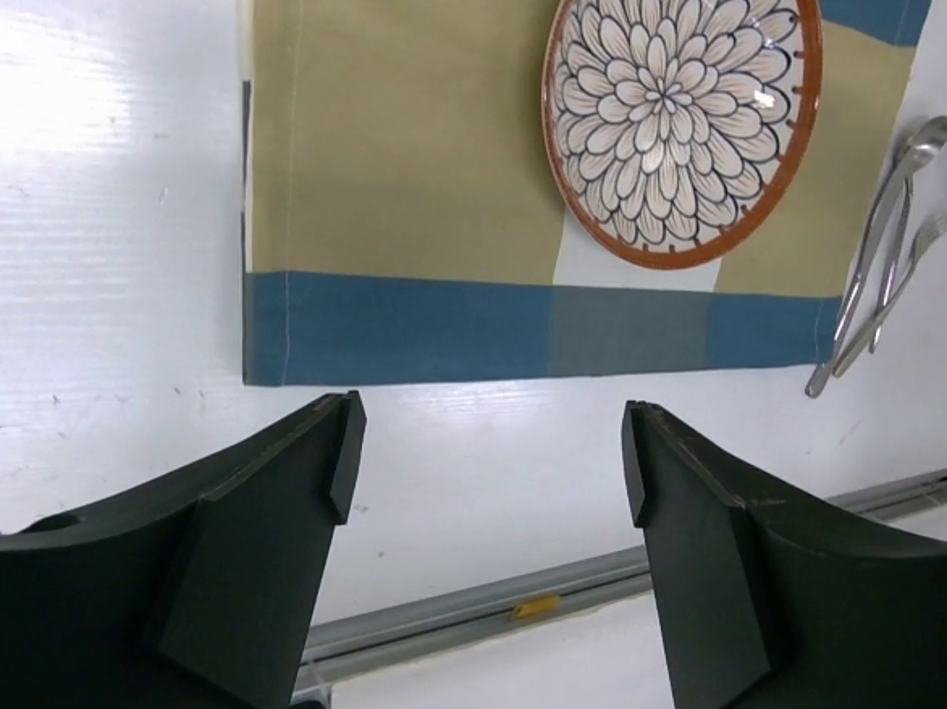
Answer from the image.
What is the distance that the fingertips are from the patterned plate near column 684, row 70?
32.1 cm
